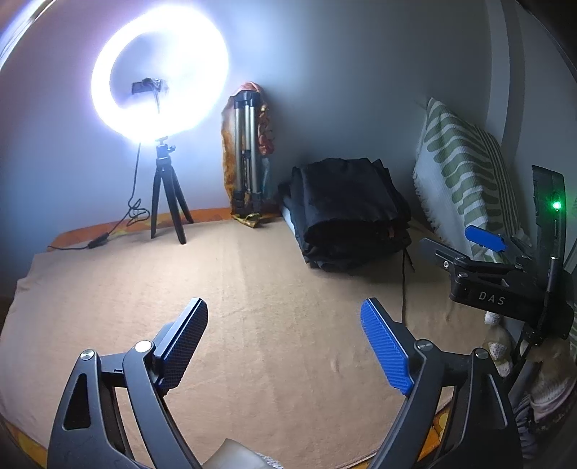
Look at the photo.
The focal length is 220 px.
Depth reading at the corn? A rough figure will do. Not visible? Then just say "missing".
missing
